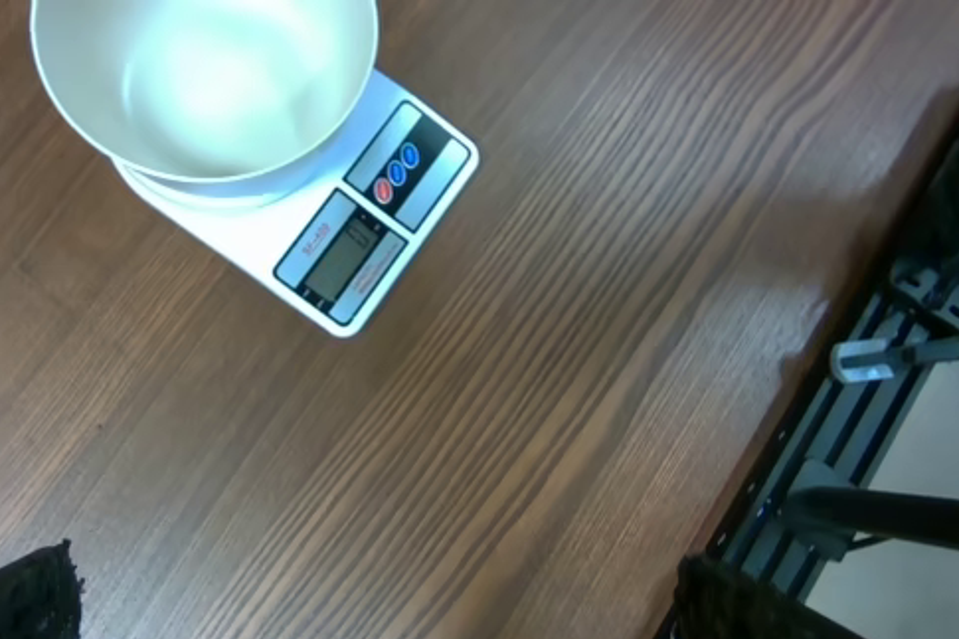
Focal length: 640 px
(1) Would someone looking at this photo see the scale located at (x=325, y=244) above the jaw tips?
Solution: yes
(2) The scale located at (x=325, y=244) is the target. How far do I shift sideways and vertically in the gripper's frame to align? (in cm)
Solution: 4.0 cm left, 3.6 cm down
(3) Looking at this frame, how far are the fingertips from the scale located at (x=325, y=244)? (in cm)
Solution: about 31.0 cm
